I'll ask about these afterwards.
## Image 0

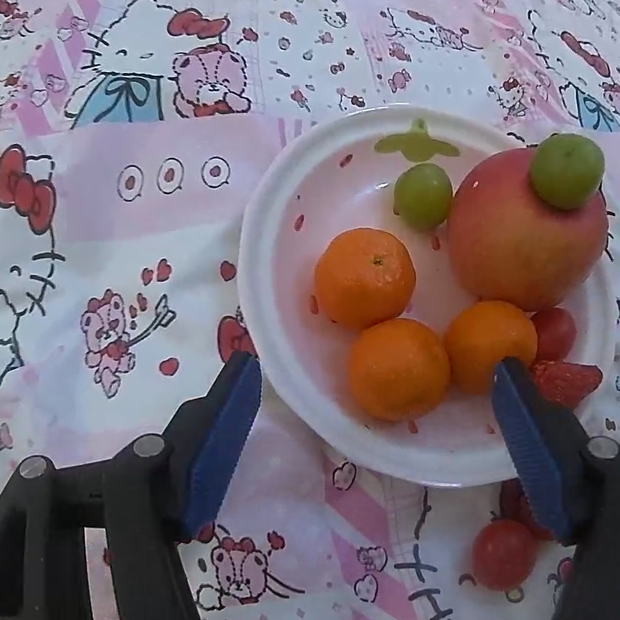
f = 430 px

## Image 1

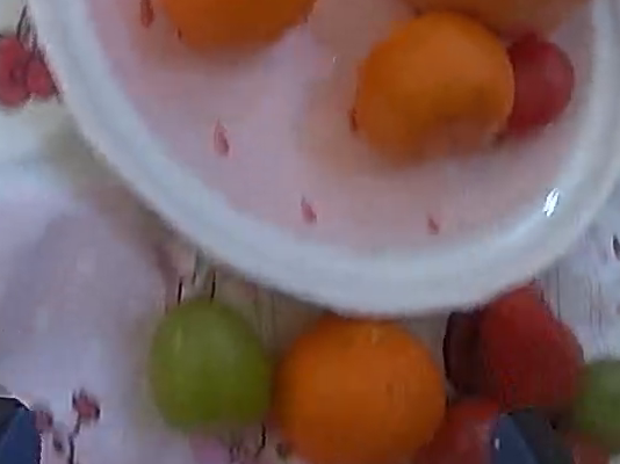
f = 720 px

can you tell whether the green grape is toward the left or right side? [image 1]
left
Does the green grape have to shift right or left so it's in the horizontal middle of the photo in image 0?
left
